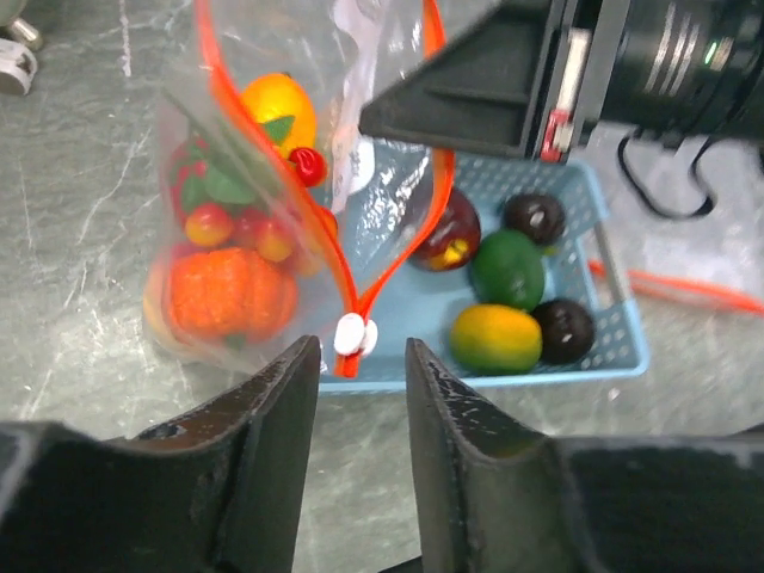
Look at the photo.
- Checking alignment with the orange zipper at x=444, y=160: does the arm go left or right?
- That's right.
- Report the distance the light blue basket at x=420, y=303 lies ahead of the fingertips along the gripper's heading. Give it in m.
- Still 0.189m.
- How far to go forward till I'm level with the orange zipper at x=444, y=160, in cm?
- 11.7cm in the pointing direction.
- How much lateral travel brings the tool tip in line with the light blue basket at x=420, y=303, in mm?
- My estimate is 33mm right.
